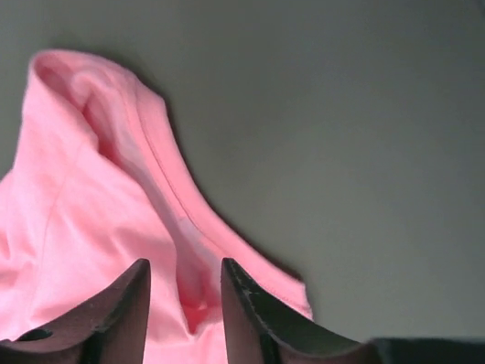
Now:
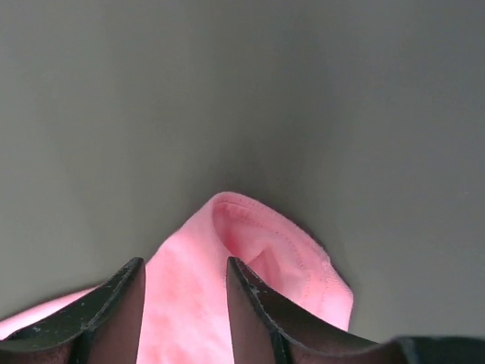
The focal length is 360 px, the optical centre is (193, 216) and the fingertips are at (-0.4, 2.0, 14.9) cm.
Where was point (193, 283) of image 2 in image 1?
[55, 138]
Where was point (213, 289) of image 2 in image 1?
[72, 140]
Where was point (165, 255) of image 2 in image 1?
[27, 121]
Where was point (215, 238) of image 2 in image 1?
[57, 97]
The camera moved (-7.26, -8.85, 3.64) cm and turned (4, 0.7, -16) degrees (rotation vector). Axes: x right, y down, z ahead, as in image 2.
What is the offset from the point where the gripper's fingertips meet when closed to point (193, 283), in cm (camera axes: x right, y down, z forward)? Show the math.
Same point in image 1: (55, 138)
Lens distortion: small
Without the rotation = (55, 138) rotated by (-4, -0.7, 16) degrees = (75, 128)
Parallax in y = 128 - 283 = -155 px
Pixels from centre = 128 - 216 = -88 px
Depth = (focal length * move down - pixels from centre * move ahead) / parallax = (360 * (-8.85) - (-88) * 3.64) / (-155) = (-3186 - (-320.32)) / (-155) = -2865.68 / (-155) = 18.5 cm
Right of the camera = (x - centre x) * depth / focal length = (193 - 193) * 18.5 / 360 = 0.0 cm
Down from the camera = (y - centre y) * depth / focal length = (283 - 216) * 18.5 / 360 = 3.4 cm
Offset = (right, down, depth) - fingertips = (0.0, 3.4, 18.5) - (-0.4, 2.0, 14.9) = (0.4, 1.4, 3.6) cm
Is that point where the fingertips would close? no
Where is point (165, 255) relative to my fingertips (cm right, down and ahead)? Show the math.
Same point in image 1: (27, 121)
Lens distortion: small
Without the rotation = (27, 121) rotated by (-4, -0.7, 16) degrees = (54, 105)
Parallax in y = 105 - 255 = -150 px
Pixels from centre = 105 - 216 = -111 px
Depth = (focal length * move down - pixels from centre * move ahead) / parallax = (360 * (-8.85) - (-111) * 3.64) / (-150) = (-3186 - (-404.04)) / (-150) = -2781.96 / (-150) = 18.5 cm
Right of the camera = (x - centre x) * depth / focal length = (165 - 193) * 18.5 / 360 = -1.4 cm
Down from the camera = (y - centre y) * depth / focal length = (255 - 216) * 18.5 / 360 = 2.0 cm
Offset = (right, down, depth) - fingertips = (-1.4, 2.0, 18.5) - (-0.4, 2.0, 14.9) = (-1.0, 0.0, 3.6) cm
Is that point where the fingertips would close? no
